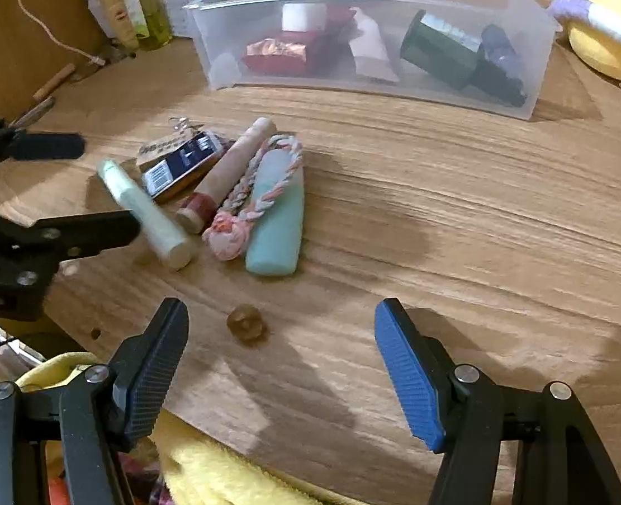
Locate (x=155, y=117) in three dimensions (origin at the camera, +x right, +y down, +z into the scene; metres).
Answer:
(-0.126, -0.109, 0.246)

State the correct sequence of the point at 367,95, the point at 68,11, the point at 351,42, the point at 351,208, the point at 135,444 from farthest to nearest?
the point at 68,11 > the point at 367,95 > the point at 351,42 > the point at 351,208 > the point at 135,444

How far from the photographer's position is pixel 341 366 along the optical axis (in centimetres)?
12.3

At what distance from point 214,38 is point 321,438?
0.852ft

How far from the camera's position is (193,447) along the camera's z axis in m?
0.105

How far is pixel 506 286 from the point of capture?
0.131m

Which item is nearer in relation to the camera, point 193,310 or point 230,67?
point 193,310

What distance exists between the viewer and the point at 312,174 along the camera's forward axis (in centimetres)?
18.4

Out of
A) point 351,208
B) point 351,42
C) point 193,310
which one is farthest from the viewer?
point 351,42

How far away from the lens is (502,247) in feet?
0.467

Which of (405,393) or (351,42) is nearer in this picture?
(405,393)

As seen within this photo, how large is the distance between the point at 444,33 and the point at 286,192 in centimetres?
14.0

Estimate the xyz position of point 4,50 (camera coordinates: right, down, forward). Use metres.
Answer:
(-0.405, -0.261, 0.259)

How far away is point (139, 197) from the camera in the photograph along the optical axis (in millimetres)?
164

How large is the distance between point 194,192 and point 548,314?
17.5 centimetres

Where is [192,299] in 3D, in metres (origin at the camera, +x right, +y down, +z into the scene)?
(-0.052, 0.021, 0.145)

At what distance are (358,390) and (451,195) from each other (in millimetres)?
106

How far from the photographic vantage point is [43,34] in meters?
0.304

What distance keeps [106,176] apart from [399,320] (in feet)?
0.607

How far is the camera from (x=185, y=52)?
33.3cm

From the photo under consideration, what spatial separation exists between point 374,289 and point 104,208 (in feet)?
0.549

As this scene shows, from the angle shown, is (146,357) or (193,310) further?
(193,310)

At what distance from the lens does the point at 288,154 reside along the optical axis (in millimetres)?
168
